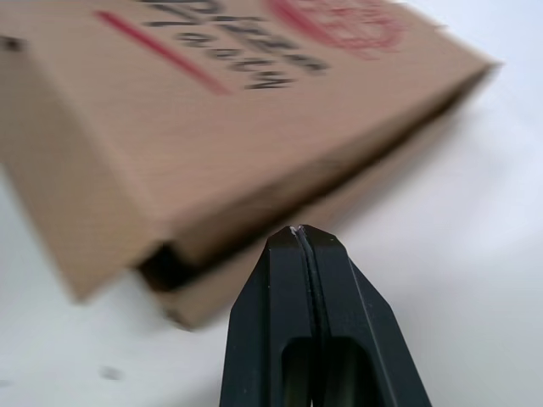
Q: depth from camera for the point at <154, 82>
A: Depth: 0.101 metres.
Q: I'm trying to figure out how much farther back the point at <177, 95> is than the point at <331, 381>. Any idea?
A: By about 0.039 metres.
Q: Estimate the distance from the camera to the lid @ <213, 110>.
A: Depth: 0.099 metres.
